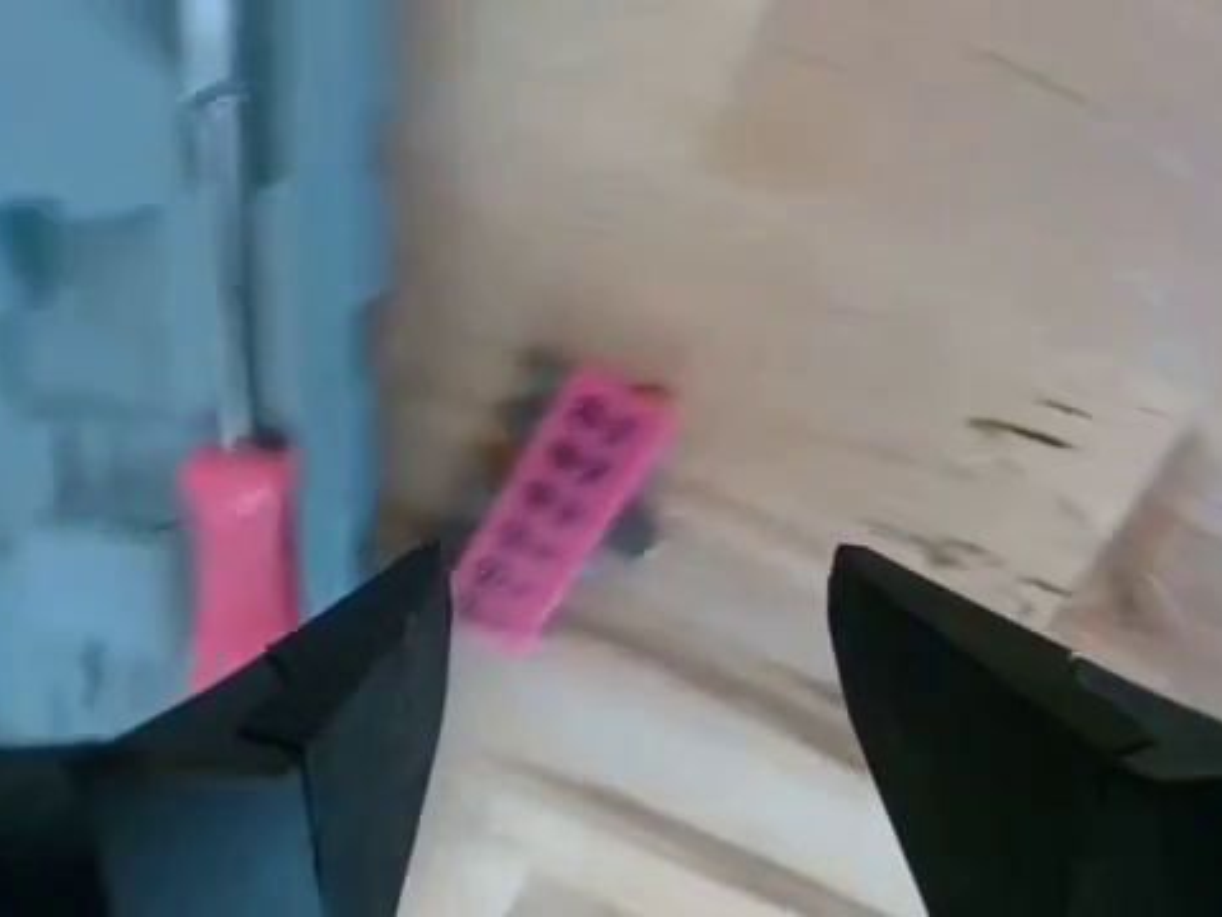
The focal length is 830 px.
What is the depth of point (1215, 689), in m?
0.133
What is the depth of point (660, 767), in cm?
15.5
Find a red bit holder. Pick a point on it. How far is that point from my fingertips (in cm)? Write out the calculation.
Where the fingertips would meet: at (662, 602), depth ~ 10.9 cm
Red bit holder: at (591, 454), depth ~ 13.2 cm
Ahead = object depth - fingertip depth = 13.2 - 10.9 = 2.3 cm
Right of the fingertips ~ -0.9 cm
Down from the fingertips ~ -2.0 cm
Distance = sqrt(ahead**2 + right**2 + down**2) = sqrt(2.3**2 + (-0.9)**2 + (-2.0)**2) = 3.2 cm
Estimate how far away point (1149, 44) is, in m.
0.110
